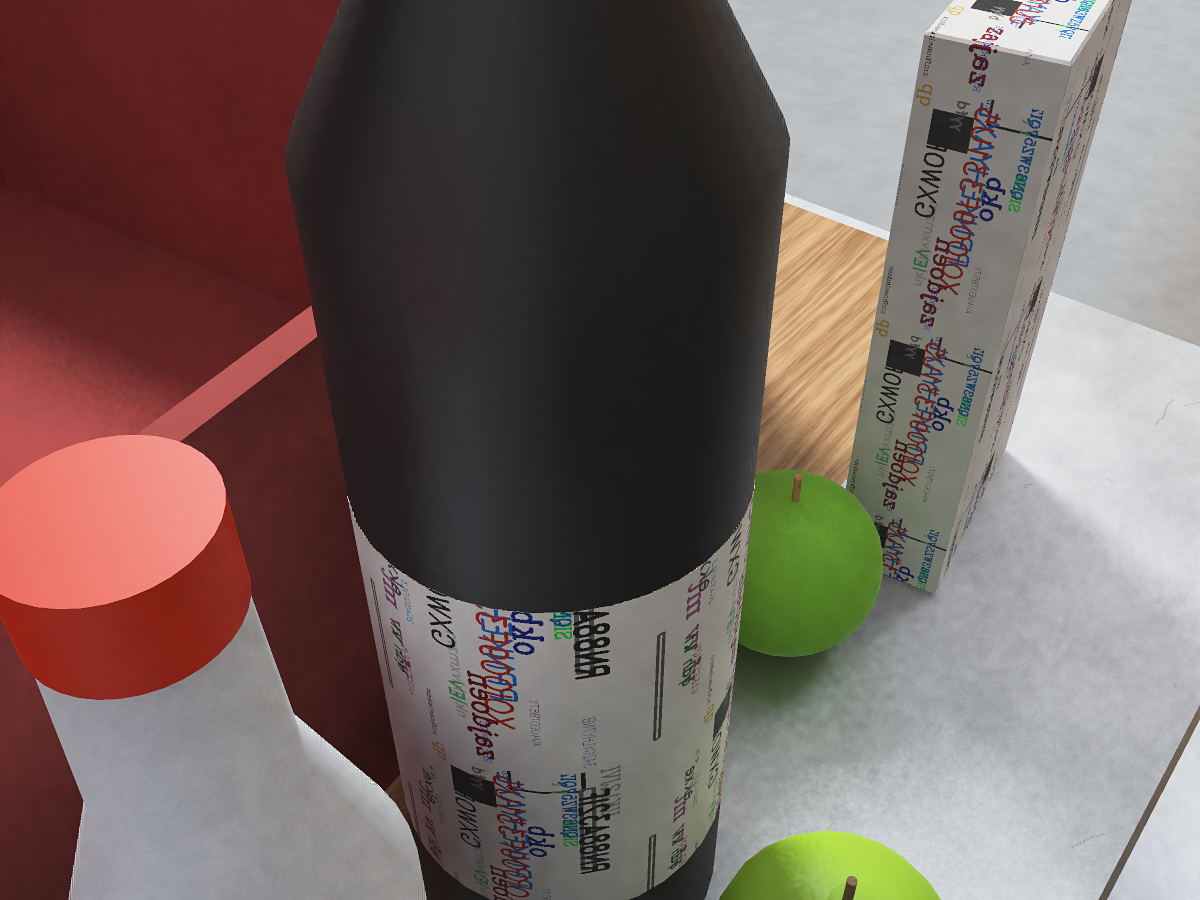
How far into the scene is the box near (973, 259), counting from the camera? ~36.5 centimeters
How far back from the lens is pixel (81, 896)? ~19.6 centimeters
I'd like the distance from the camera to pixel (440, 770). ~29.5 centimeters
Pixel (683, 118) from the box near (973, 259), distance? ~19.4 centimeters
